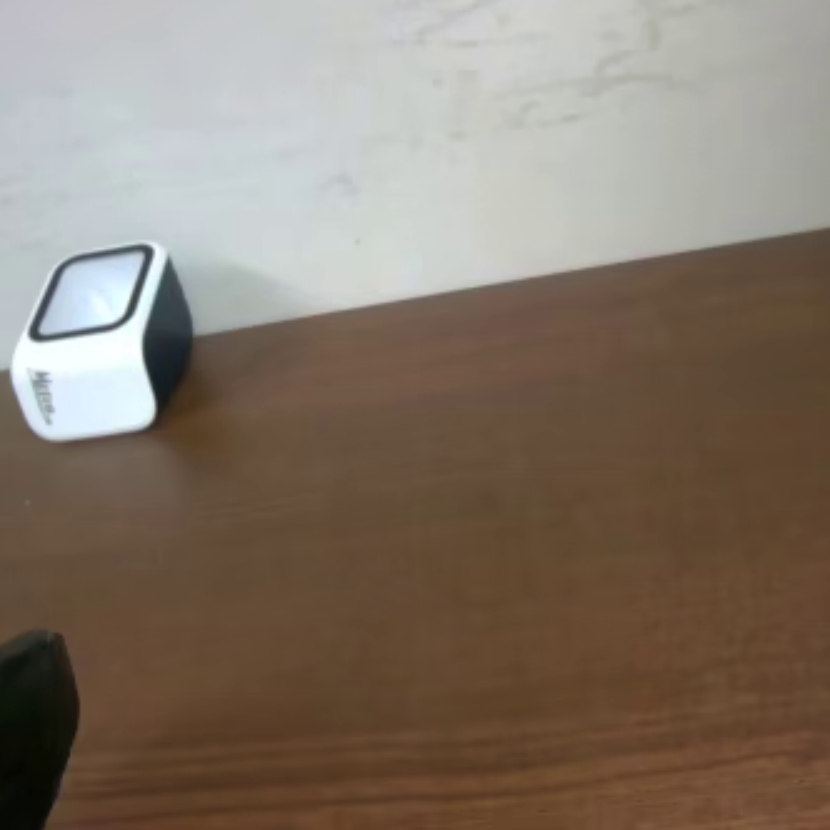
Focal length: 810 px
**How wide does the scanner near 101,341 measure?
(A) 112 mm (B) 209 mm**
A

